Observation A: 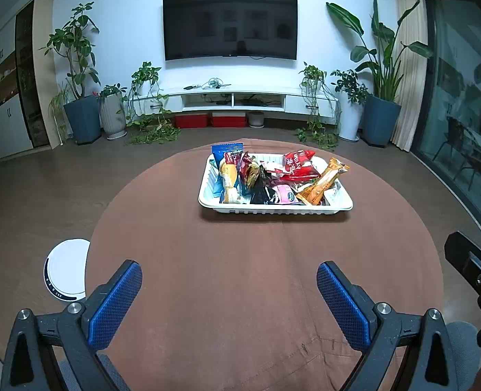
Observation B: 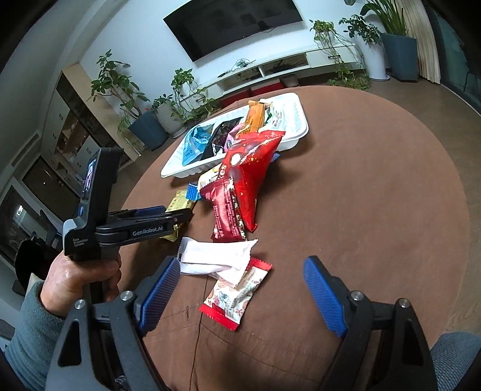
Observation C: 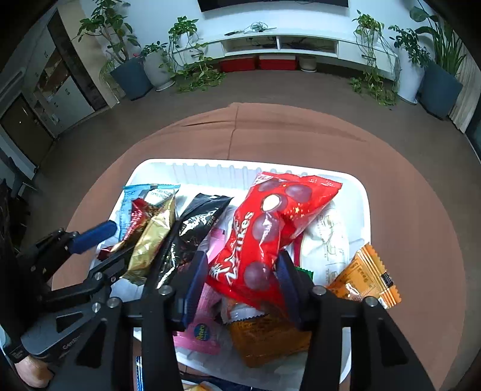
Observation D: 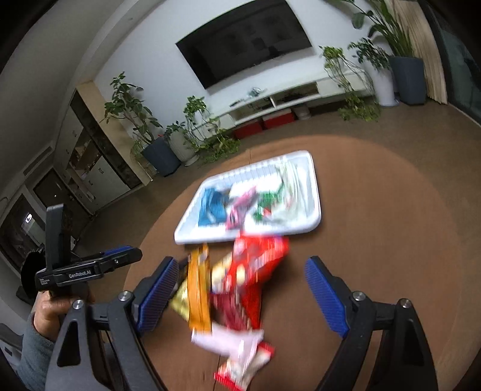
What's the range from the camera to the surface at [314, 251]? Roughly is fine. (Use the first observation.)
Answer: 29 cm
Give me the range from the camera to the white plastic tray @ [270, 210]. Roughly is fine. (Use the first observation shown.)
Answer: 35 cm
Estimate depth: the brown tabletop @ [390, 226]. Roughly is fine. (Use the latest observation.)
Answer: 19 cm
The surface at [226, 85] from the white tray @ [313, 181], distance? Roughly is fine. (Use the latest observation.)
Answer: 230 cm
